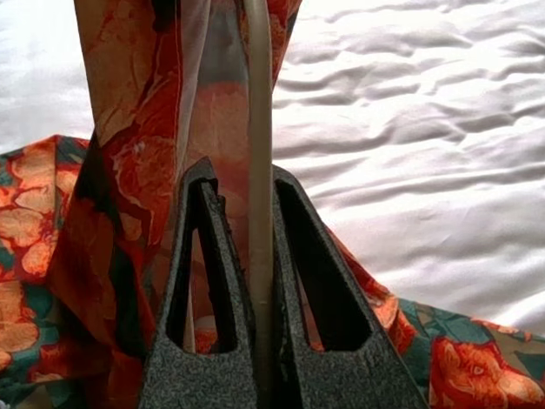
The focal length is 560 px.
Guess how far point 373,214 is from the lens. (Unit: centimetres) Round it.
It's 46 centimetres away.

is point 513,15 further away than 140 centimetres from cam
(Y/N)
N

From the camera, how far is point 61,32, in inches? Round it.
Maybe 24 inches.

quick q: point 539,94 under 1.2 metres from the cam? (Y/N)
Y

